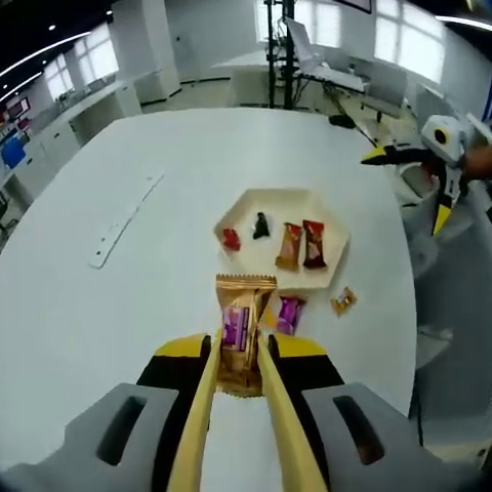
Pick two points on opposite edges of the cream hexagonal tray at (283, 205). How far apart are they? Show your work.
Physical size ≈ 20.3 cm
Opposite edges: (228, 210), (339, 259)
Apparent size = sqrt((339 - 228)^2 + (259 - 210)^2) = 121 px
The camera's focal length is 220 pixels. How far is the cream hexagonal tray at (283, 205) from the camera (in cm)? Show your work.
Distance from the camera = focal length * physical size / apparent size = 220 * 20.3 / 121 = 36.9 cm
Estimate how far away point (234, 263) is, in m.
0.338
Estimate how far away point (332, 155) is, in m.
0.505
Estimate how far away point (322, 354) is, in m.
0.079
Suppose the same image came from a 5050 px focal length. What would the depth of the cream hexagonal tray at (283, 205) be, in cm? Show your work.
Distance from the camera = focal length * physical size / apparent size = 5050 * 20.3 / 121 = 847.2 cm
